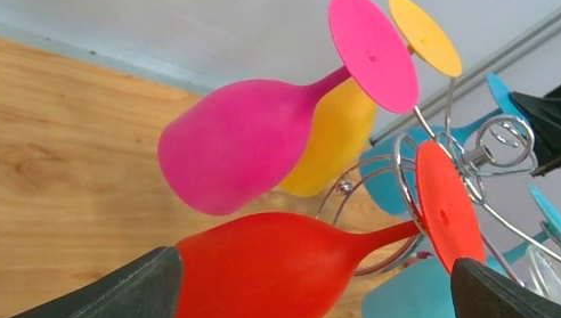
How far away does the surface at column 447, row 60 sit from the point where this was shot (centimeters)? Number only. 35.9
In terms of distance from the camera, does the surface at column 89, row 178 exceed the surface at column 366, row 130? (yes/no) Yes
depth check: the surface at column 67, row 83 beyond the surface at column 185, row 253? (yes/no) Yes
